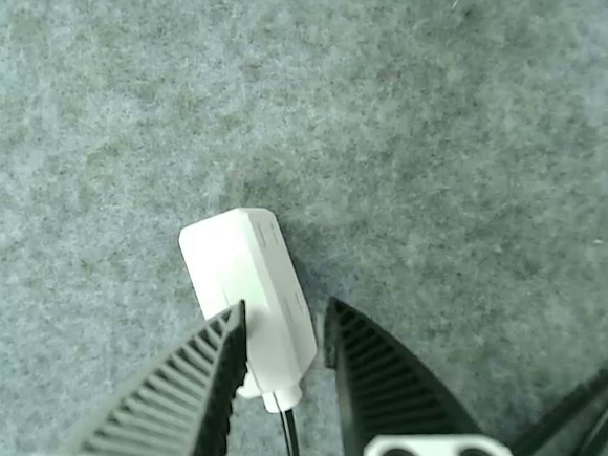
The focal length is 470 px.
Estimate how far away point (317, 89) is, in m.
0.151
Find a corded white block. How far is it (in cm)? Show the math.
Pixel: (235, 253)
Endpoints: (220, 214), (290, 408)
Size in the image = sqrt((290 - 220)^2 + (408 - 214)^2) = 206 px
Physical size ≈ 5.9 cm
Depth = focal length * physical size / size in the image = 470 * 5.9 / 206 = 13.5 cm
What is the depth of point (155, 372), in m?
0.095
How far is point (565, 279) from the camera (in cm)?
14.4
